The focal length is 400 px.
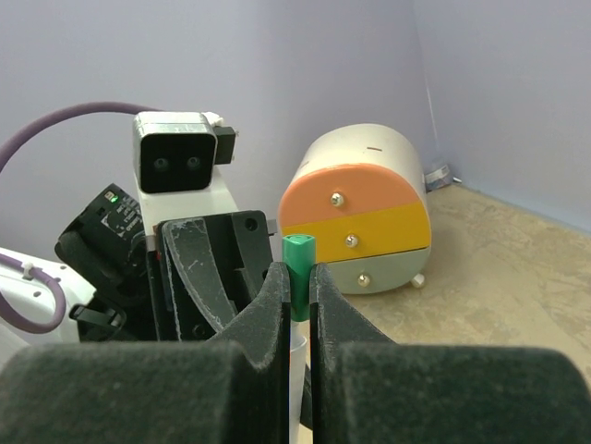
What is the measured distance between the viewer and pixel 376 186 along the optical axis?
22.09 inches

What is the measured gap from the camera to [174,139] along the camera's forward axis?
215 millimetres

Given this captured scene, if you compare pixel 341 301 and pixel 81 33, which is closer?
pixel 341 301

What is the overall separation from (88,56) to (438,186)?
28.40 inches

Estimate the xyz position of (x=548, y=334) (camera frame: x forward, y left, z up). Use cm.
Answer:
(51.0, -33.4, -14.8)

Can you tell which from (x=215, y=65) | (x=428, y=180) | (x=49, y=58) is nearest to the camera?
(x=49, y=58)

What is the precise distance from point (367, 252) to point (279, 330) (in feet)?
1.791

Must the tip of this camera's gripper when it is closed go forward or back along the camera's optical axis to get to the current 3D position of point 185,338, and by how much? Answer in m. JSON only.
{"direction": "forward", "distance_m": 0.063}

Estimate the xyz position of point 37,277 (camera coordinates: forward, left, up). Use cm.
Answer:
(33.7, 21.7, -4.6)

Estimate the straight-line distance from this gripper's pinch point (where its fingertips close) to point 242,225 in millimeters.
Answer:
88

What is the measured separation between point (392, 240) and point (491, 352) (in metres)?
0.579

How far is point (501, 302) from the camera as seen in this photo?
579 millimetres

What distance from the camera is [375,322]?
638 millimetres

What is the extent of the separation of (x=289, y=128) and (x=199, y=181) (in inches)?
21.70

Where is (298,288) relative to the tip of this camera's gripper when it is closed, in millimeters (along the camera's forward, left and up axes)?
(-35, 1, -1)

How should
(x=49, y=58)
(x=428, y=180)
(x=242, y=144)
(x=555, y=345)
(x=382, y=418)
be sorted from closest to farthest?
(x=382, y=418), (x=555, y=345), (x=49, y=58), (x=242, y=144), (x=428, y=180)

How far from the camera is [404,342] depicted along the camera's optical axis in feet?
1.917

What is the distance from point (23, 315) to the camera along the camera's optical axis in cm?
32.4

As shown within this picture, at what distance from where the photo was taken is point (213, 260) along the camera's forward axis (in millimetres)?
213

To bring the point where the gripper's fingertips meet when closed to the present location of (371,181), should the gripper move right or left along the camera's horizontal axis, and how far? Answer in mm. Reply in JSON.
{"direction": "right", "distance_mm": 105}

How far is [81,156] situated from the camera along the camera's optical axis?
2.136ft

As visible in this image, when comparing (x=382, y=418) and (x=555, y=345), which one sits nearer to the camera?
(x=382, y=418)

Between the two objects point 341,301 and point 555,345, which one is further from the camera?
point 555,345

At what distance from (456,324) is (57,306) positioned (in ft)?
1.655

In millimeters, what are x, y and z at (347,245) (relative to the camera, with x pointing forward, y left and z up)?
(614, -81, -36)

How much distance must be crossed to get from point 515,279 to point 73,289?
23.30 inches

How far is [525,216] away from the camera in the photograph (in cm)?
71.4
